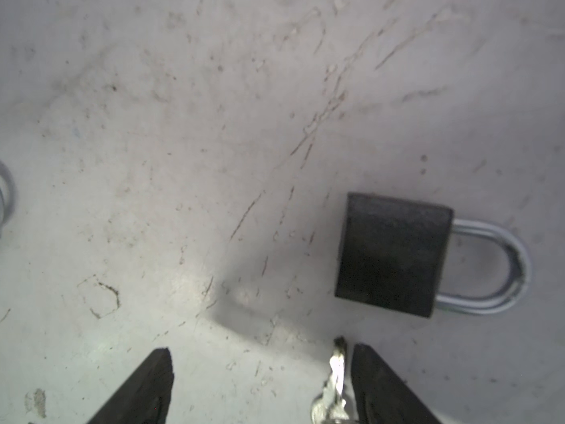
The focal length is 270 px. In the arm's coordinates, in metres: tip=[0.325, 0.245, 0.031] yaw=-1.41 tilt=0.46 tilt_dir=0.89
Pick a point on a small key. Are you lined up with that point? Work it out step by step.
Small key: pixel (328, 407)
Going straight down, the gripper lands at: (266, 337)
Gap right in the picture ≈ 0.025 m
Gap up in the picture ≈ -0.023 m
Picture right, in the arm's axes = (cos(yaw), sin(yaw)) = (cos(-1.41), sin(-1.41)) = (0.160, -0.987)
Picture up, in the arm's axes = (-sin(yaw), cos(yaw)) = (0.987, 0.160)
Move = gap right × picture right + gap up × picture up = 0.025 × (0.160, -0.987) + (-0.023) × (0.987, 0.160) = (-0.019, -0.028) m
New position = tip + move = (0.325, 0.245) + (-0.019, -0.028) = (0.306, 0.217) m
Distance to move = √((-0.019)² + (-0.028)²) = 0.034 m
Lined up (within 0.02 m)? 0.034 ≥ 0.02, so no
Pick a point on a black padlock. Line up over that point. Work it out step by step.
Black padlock: pixel (395, 237)
Going straight down, the gripper lands at: (266, 337)
Gap right in the picture ≈ 0.042 m
Gap up in the picture ≈ 0.044 m
Picture right, in the arm's axes = (cos(yaw), sin(yaw)) = (cos(-1.41), sin(-1.41)) = (0.160, -0.987)
Picture up, in the arm's axes = (-sin(yaw), cos(yaw)) = (0.987, 0.160)
Move = gap right × picture right + gap up × picture up = 0.042 × (0.160, -0.987) + 0.044 × (0.987, 0.160) = (0.050, -0.034) m
New position = tip + move = (0.325, 0.245) + (0.050, -0.034) = (0.375, 0.211) m
Distance to move = √(0.050² + (-0.034)²) = 0.060 m
Lined up to begin with (within 0.02 m)? 0.060 ≥ 0.02, so no
